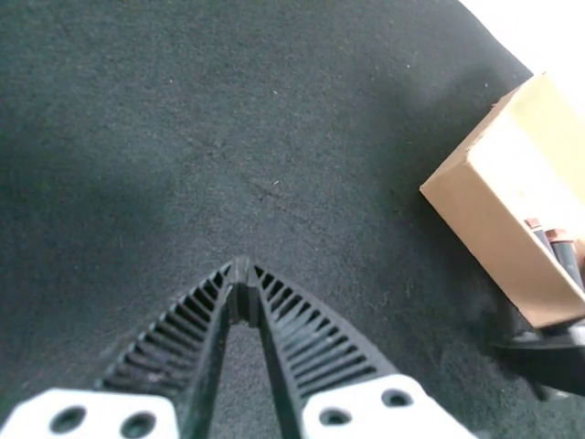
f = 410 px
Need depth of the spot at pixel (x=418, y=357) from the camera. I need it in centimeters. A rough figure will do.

Around 26 cm.

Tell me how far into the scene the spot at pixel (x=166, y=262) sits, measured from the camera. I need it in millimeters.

That's 221 mm.

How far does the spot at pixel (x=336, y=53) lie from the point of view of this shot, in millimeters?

The depth is 347 mm.

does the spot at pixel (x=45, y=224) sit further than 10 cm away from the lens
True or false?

true

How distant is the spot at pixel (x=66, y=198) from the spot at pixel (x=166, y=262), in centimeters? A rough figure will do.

6 cm or so.

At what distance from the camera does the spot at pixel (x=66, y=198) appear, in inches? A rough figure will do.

It's about 8 in away.

